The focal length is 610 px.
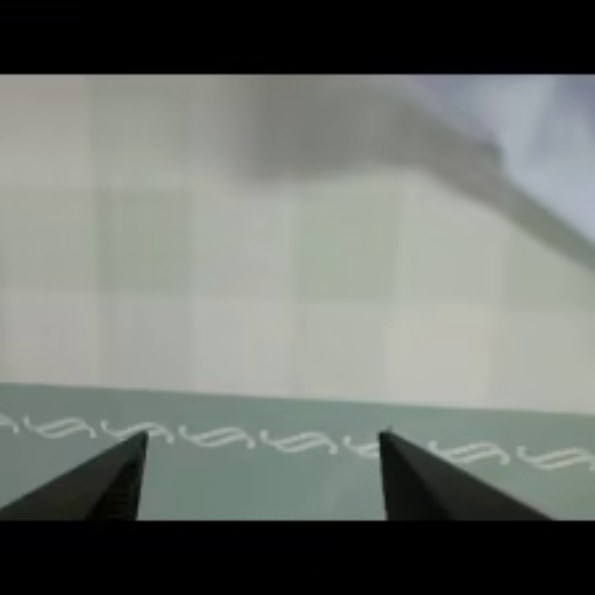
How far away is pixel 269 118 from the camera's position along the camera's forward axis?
0.744 ft

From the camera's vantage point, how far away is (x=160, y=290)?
25.4 cm

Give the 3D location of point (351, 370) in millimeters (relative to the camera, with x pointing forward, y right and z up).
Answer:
(256, 39, -17)

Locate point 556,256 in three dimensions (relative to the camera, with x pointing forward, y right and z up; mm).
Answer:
(232, 113, 28)

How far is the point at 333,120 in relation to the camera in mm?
225

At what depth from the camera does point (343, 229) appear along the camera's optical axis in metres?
0.238

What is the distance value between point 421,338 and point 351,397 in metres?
0.038

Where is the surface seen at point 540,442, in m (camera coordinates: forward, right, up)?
(0.255, 0.118, -0.047)

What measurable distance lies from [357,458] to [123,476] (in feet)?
0.425

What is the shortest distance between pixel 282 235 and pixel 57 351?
11.2 centimetres

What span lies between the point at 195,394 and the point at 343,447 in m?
0.069

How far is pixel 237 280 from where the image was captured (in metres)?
0.249

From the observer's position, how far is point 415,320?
0.807 feet

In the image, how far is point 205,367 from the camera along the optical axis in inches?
10.36

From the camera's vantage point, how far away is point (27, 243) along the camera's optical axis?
0.831ft

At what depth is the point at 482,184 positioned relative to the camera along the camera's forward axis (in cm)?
22.6

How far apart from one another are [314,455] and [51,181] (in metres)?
0.159

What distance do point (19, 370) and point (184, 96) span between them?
0.456ft
